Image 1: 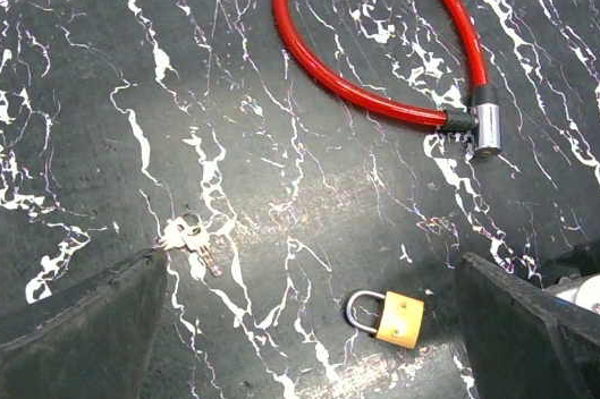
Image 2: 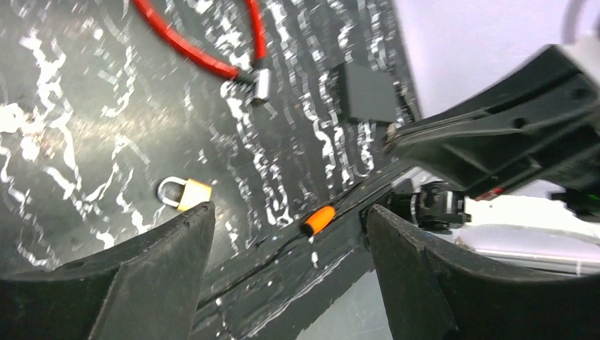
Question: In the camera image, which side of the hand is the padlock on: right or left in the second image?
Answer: left

